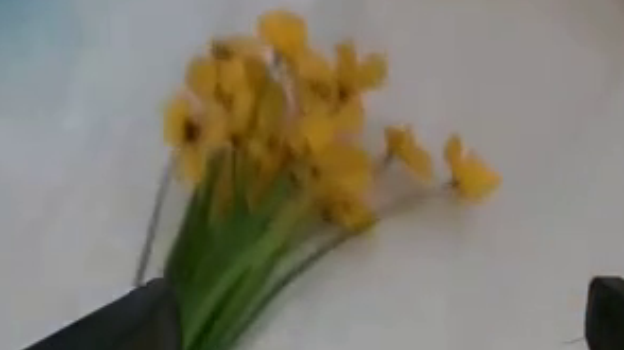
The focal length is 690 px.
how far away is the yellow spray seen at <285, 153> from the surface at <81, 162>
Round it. 9 centimetres
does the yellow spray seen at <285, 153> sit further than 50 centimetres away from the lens no
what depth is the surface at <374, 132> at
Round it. 32 centimetres
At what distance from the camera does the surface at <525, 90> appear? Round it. 35 centimetres
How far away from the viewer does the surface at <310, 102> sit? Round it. 28 centimetres
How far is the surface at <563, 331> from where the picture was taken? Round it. 28 centimetres
